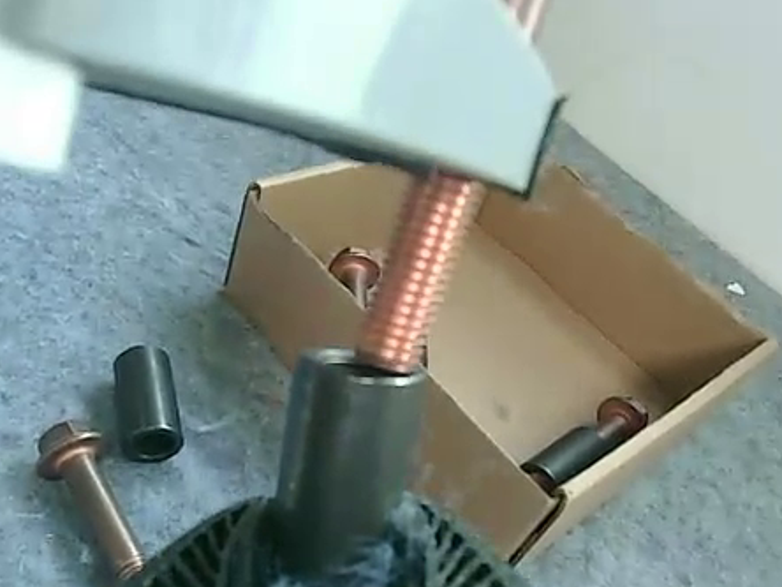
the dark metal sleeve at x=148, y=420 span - 37 millimetres
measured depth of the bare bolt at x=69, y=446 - 220 millimetres
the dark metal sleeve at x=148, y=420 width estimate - 18 millimetres
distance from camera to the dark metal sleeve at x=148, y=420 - 233 millimetres
